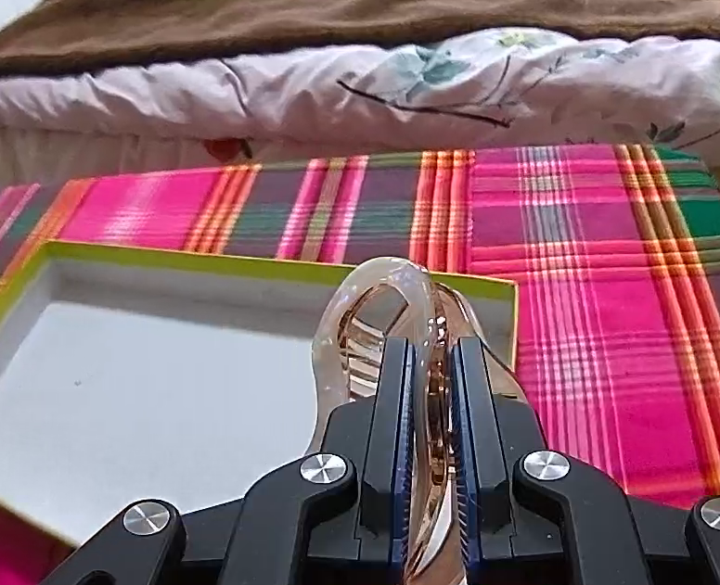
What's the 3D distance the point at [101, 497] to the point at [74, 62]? Around 0.668 m.
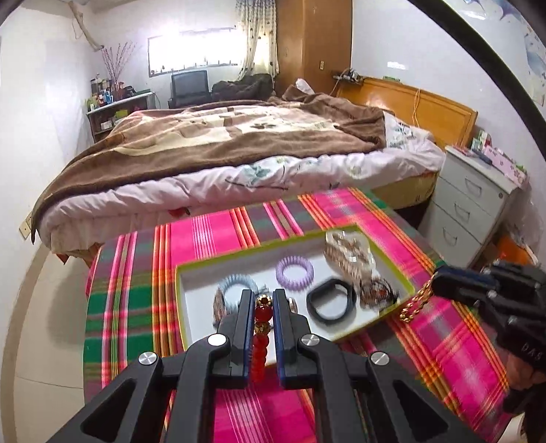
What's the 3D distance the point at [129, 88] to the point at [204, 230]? Around 2.609 m.
